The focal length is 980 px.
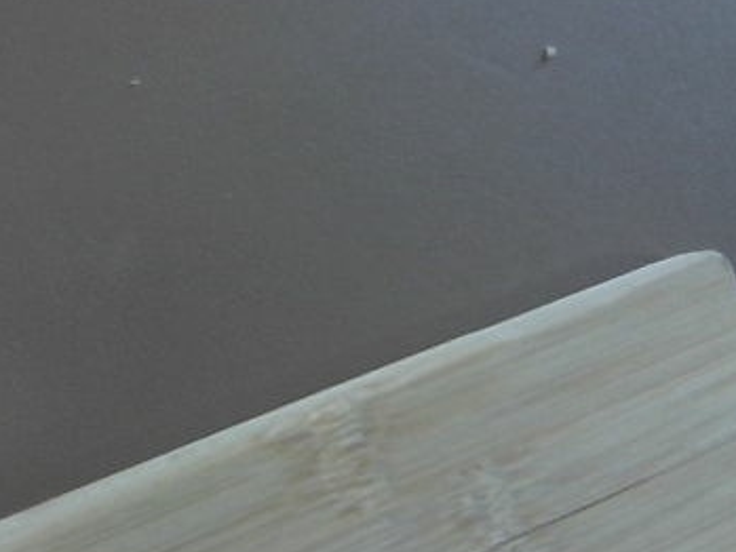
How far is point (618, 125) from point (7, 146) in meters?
0.122

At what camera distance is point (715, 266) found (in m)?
0.195

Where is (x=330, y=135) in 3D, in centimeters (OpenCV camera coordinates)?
(-0.7, -2.7, 18.9)

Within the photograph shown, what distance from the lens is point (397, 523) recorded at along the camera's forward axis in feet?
0.558

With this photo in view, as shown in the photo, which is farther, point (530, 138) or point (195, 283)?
point (530, 138)

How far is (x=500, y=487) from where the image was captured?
17.6 cm

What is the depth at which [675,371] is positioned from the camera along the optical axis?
7.43 inches

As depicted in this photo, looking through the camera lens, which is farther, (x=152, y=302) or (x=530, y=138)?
(x=530, y=138)

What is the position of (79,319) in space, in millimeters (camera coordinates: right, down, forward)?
(-51, 8, 172)

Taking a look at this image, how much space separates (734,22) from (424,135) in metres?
0.078

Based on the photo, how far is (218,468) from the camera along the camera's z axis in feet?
0.534

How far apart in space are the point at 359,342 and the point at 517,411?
0.031 meters

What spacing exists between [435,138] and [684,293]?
2.21 inches

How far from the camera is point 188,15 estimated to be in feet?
0.600

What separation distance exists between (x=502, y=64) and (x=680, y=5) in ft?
0.147

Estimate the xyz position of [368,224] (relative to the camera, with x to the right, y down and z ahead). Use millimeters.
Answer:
(0, -10, 189)

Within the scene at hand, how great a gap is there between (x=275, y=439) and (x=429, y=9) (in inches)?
3.61

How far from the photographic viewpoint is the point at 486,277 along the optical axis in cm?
19.4

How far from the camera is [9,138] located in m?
0.172

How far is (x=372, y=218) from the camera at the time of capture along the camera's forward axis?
18.9cm
